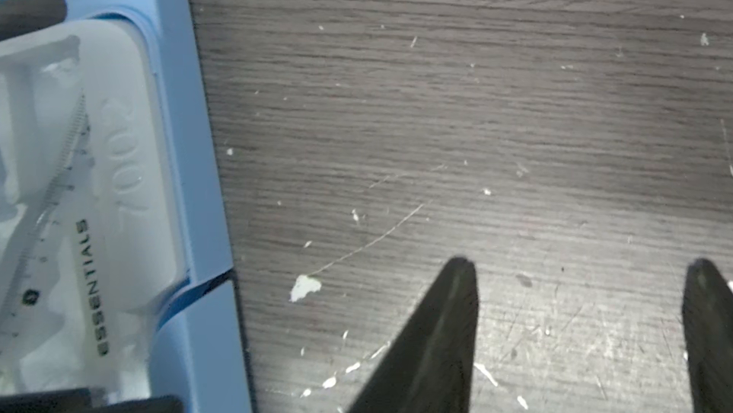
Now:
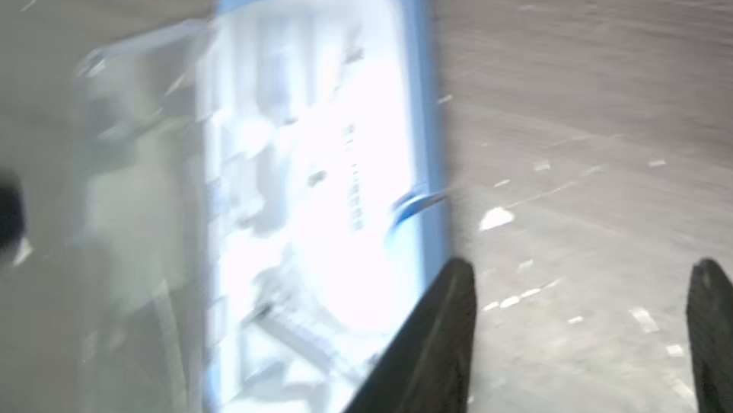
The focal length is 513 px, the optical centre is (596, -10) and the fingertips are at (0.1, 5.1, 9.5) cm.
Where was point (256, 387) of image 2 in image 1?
out of view
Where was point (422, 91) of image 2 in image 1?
[182, 151]
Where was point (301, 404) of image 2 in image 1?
out of view
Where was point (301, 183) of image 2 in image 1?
[14, 303]
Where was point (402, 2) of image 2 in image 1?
[149, 42]
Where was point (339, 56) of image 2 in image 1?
[69, 116]
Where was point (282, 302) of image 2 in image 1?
out of view
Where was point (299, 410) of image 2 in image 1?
out of view
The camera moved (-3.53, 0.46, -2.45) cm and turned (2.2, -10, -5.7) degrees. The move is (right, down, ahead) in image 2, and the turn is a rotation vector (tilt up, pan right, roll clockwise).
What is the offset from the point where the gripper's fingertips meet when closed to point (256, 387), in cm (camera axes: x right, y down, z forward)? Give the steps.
Same point in image 1: out of view, so can't triangulate
Depth by eye ≈ 20.6 cm
Right of the camera ≈ -13.7 cm
Down from the camera ≈ 14.9 cm
Offset = (right, down, depth) − fingertips = (-13.7, 14.9, 20.6) − (0.1, 5.1, 9.5) = (-13.8, 9.8, 11.1) cm
Is that point where the fingertips would close? no
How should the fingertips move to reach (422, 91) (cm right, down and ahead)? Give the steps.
Same point in image 1: (182, 151)
Lens distortion: small
Corrected for the turn = (182, 151) rotated by (-2.2, 10, 5.7) degrees = (297, 120)
Shift in x = 297 − 422 = -125 px
Pixels from centre = 297 − 596 = -299 px
Depth = (focal length × move right − pixels from centre × move ahead) / shift = (513 × (-3.53) − (-299) × (-2.45)) / (-125) = (-1810.89 − 732.55) / (-125) = -2543.44 / (-125) = 20.3 cm
Right of the camera ≈ -6.9 cm
Down from the camera ≈ 3.7 cm
Offset = (right, down, depth) − fingertips = (-6.9, 3.7, 20.3) − (0.1, 5.1, 9.5) = (-7.0, -1.4, 10.8) cm
Is that point where the fingertips would close? no
